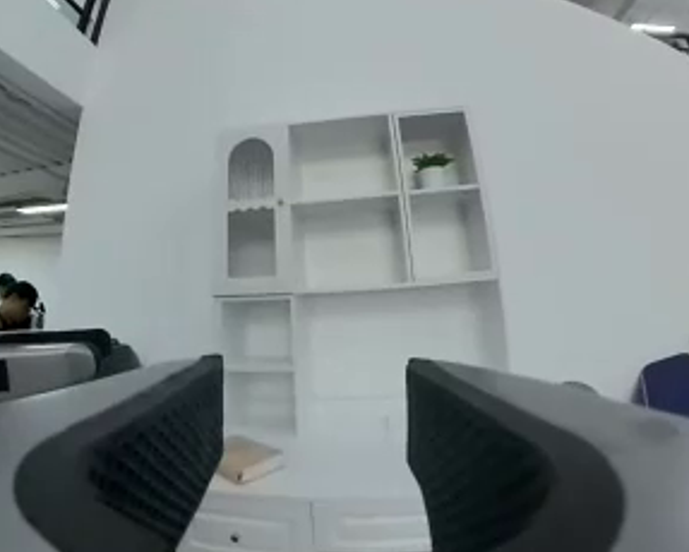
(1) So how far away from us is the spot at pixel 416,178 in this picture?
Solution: 1.34 m
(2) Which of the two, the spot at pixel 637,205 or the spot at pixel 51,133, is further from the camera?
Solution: the spot at pixel 51,133
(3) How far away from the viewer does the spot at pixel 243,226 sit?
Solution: 1.28 m
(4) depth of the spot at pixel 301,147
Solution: 1.47 m
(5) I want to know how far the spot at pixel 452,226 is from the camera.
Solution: 1.45 m
